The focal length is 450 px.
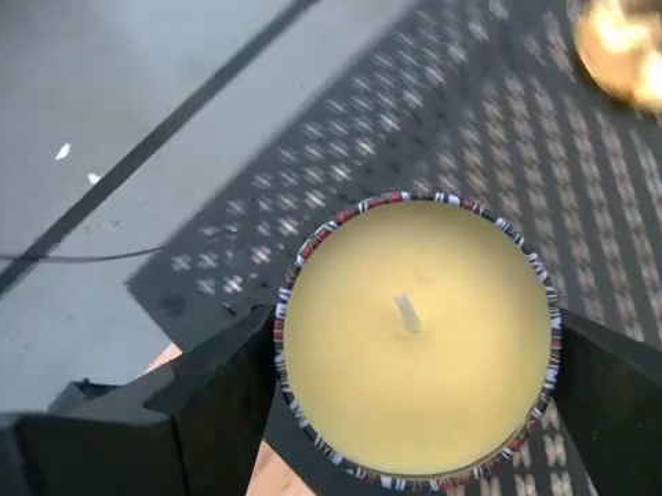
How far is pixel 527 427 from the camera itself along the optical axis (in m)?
0.083

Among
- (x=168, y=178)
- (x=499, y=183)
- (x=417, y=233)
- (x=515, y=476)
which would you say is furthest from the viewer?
(x=168, y=178)

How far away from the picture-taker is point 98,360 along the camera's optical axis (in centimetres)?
126.1

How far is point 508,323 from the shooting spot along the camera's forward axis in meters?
0.089

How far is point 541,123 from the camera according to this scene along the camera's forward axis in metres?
0.182

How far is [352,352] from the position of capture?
0.310 ft

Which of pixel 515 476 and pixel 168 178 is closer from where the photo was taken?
pixel 515 476

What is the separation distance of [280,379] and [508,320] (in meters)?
0.049

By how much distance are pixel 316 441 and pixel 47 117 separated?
73.92 inches

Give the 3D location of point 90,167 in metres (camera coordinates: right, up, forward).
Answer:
(-0.770, 0.260, 1.511)

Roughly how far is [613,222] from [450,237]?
10.8cm

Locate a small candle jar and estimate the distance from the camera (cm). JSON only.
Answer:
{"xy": [414, 338], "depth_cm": 9.3}

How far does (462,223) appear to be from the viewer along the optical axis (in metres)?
0.092

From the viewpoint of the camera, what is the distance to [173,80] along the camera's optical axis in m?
1.581

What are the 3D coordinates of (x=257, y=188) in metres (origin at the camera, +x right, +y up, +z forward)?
(-0.031, 0.026, 0.197)

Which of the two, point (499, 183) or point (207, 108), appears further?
point (207, 108)

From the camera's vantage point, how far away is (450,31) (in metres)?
0.208

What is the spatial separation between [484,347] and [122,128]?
1.674 m
